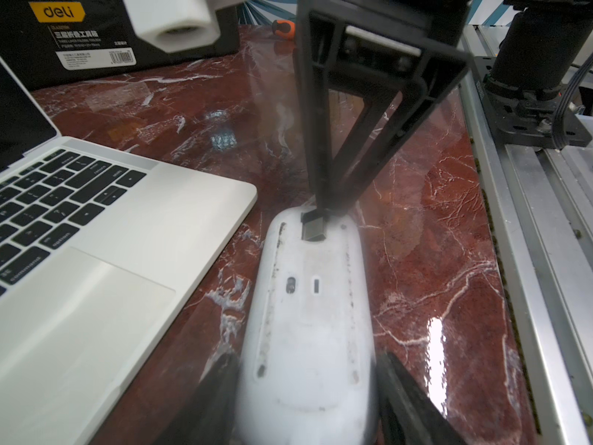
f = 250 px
> Given the wireless mouse receiver at (x=314, y=228) and the spot at pixel (x=333, y=359), return the one farther from the camera.
wireless mouse receiver at (x=314, y=228)
> Compare the depth of the spot at pixel (x=524, y=414) and the aluminium rail at (x=551, y=270). Which is farther?
aluminium rail at (x=551, y=270)
> How far into the scene is the white mouse at (x=308, y=308), counting from the camera? Use mm. Leave out the unit.
104
